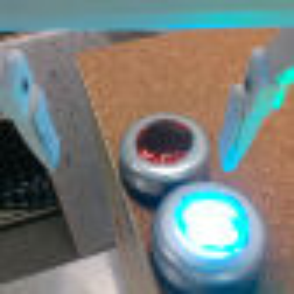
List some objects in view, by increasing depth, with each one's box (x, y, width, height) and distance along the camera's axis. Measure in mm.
- silver round push button: [150, 182, 116, 112]; 206 mm
- silver round push button: [119, 112, 91, 84]; 259 mm

